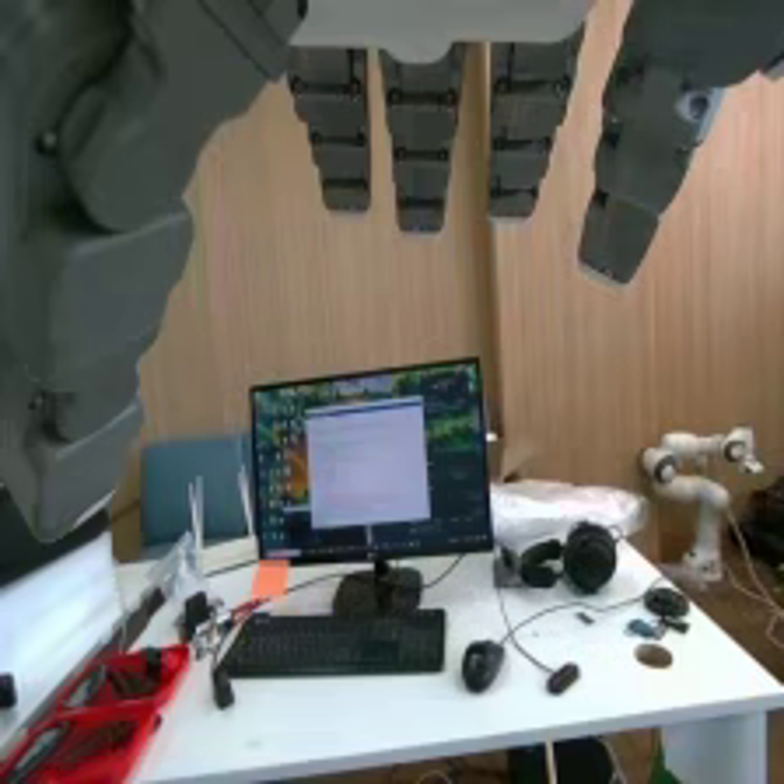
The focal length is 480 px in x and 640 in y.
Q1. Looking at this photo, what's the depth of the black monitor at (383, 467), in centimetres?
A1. around 109.4 centimetres

